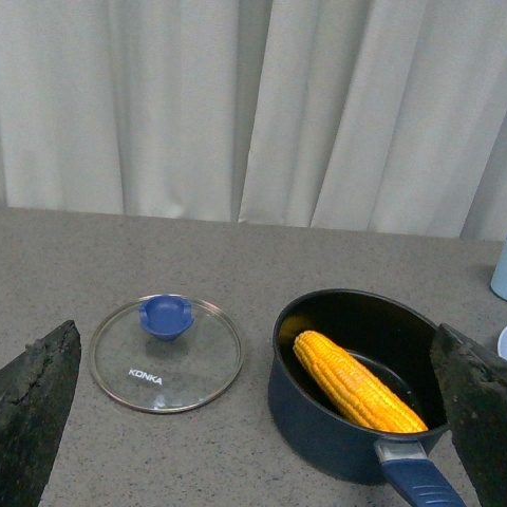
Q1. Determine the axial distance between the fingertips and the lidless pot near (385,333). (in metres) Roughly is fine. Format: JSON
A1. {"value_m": 0.27}

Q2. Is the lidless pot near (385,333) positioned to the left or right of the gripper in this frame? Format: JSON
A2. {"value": "right"}

